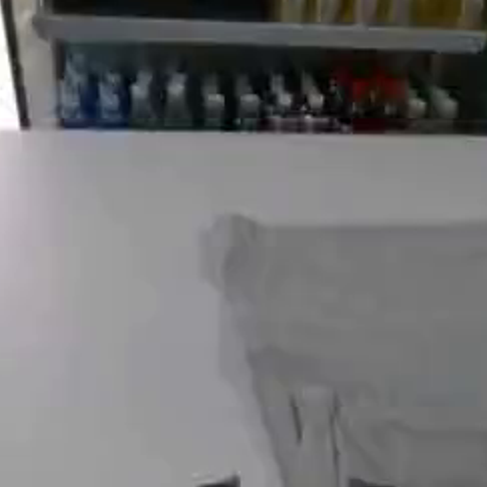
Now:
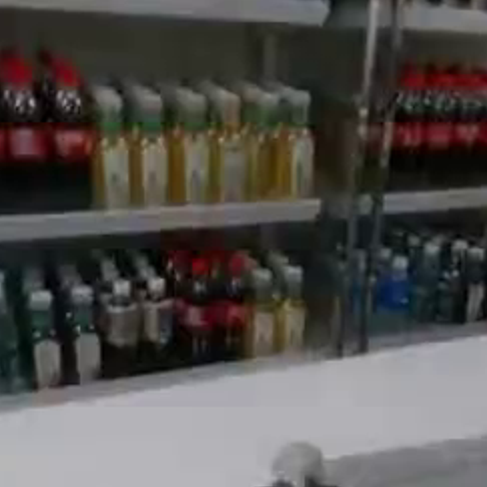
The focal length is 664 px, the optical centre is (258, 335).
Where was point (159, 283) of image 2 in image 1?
[319, 100]
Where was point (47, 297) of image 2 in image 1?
[220, 100]
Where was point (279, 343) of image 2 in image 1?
hidden
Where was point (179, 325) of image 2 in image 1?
hidden
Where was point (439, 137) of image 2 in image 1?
out of view
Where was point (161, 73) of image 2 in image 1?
out of view
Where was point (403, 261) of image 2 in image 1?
out of view
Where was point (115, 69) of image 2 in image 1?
out of view
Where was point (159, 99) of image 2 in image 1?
out of view
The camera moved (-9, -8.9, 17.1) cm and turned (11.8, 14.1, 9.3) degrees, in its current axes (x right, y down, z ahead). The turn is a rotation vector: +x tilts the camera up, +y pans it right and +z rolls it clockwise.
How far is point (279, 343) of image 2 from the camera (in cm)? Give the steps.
Same point in image 1: hidden, so can't triangulate
Depth by eye ≈ 140.6 cm
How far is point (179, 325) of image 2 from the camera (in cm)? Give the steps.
Same point in image 1: hidden, so can't triangulate
Depth by eye ≈ 131.5 cm
